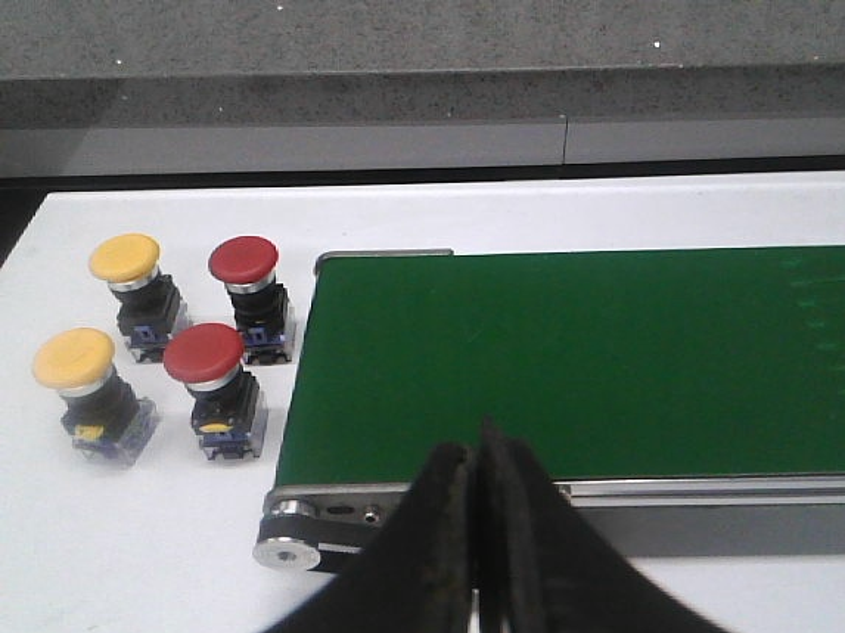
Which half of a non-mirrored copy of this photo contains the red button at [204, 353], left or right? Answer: left
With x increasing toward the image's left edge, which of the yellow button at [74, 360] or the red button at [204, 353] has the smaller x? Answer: the red button
